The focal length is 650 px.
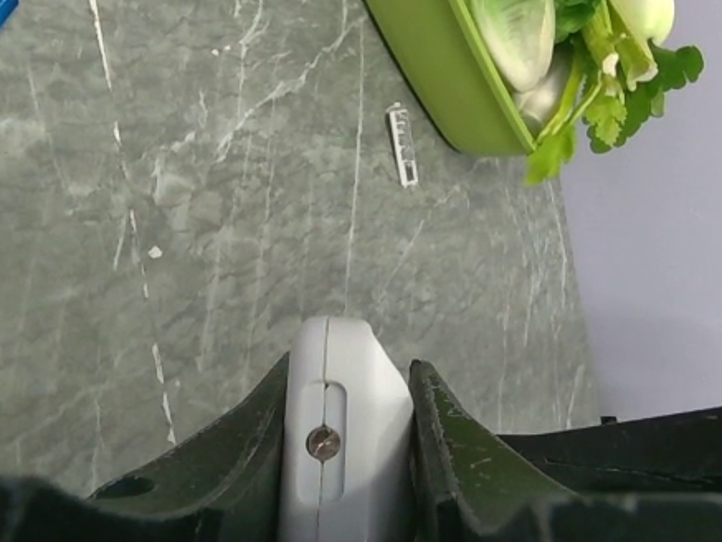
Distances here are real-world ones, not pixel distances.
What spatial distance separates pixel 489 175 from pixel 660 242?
27.4 cm

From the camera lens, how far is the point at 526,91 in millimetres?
485

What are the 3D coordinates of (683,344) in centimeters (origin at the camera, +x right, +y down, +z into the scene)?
(38.3, 8.7, 74.5)

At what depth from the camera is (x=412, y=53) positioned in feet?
1.58

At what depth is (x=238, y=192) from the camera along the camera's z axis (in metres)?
0.35

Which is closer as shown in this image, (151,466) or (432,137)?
(151,466)

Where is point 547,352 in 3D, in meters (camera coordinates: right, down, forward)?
(0.196, 0.086, 0.666)

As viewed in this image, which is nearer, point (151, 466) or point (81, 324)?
point (151, 466)

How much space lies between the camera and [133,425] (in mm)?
281

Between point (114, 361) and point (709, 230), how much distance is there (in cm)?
67.2

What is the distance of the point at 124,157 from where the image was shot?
30.0 cm

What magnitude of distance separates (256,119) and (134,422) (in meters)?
0.18

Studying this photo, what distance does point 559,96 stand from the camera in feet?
1.66

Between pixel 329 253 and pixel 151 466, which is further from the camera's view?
pixel 329 253

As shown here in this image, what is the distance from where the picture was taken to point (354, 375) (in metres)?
0.10

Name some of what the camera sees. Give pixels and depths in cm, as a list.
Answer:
- small white strip [402,146]: 48.8 cm
- white remote control [346,473]: 9.5 cm
- marble table [33,258]: 26.0 cm

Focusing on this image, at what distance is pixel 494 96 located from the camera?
1.534 feet

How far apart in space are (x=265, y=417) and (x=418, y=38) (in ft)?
1.36
